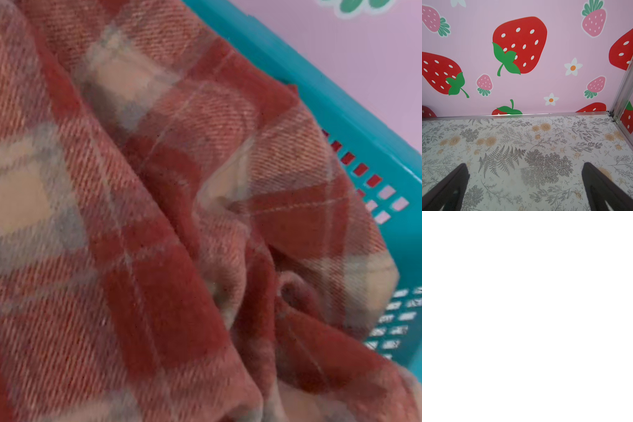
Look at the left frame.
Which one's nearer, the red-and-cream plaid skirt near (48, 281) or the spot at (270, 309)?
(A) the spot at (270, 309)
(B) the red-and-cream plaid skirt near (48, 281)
B
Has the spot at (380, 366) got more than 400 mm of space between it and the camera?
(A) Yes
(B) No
B
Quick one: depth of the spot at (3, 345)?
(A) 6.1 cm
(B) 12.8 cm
B
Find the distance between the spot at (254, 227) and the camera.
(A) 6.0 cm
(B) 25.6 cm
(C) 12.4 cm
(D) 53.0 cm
B
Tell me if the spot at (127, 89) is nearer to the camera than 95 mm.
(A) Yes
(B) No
B
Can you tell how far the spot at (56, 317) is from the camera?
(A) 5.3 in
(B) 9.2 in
A
